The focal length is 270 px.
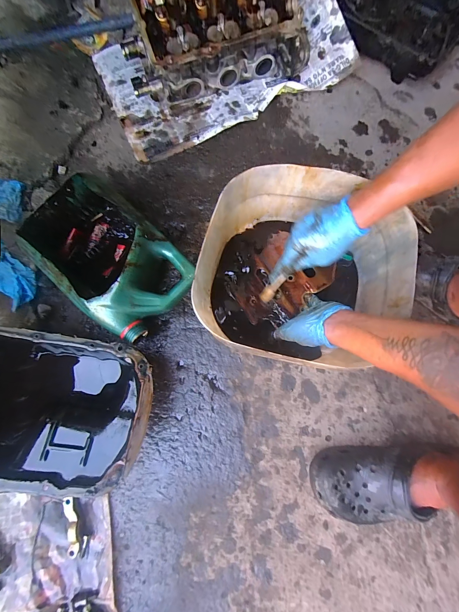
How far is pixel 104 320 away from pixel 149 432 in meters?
0.22

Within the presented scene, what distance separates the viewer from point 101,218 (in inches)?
21.92

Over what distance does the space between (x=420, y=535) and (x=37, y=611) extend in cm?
65.2

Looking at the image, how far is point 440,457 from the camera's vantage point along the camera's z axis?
1.374 feet

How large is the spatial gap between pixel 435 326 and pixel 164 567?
0.56 metres

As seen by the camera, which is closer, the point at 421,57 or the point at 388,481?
the point at 388,481

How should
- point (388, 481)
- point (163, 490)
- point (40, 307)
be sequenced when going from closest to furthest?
1. point (388, 481)
2. point (163, 490)
3. point (40, 307)

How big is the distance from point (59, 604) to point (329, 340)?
0.61 meters

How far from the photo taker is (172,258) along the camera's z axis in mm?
462

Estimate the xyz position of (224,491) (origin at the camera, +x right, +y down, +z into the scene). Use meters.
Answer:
(-0.010, 0.327, 0.467)

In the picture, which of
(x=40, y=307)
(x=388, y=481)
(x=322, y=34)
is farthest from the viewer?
(x=322, y=34)

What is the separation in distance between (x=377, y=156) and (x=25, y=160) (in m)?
0.77

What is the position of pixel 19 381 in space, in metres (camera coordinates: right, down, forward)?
(-0.453, 0.162, 0.571)

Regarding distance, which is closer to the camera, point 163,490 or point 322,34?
point 163,490

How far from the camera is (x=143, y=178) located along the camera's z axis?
58.6 cm

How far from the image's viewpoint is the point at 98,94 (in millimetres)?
606

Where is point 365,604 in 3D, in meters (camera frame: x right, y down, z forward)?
(0.222, 0.487, 0.433)

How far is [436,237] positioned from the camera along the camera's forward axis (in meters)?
0.60

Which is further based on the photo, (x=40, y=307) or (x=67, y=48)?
(x=67, y=48)

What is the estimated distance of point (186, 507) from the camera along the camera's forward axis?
0.46 m

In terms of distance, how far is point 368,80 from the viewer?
62.0 cm

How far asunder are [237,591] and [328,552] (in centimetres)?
16.4

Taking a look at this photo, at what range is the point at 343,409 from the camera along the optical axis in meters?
0.49
